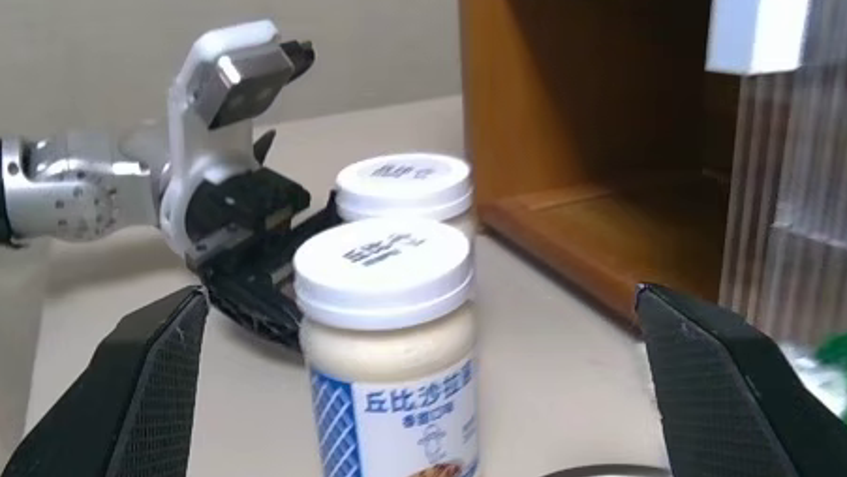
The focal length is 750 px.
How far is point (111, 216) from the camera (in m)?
0.405
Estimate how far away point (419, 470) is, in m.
0.244
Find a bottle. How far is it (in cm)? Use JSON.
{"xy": [382, 282], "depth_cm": 22.4}
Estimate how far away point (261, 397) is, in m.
0.343
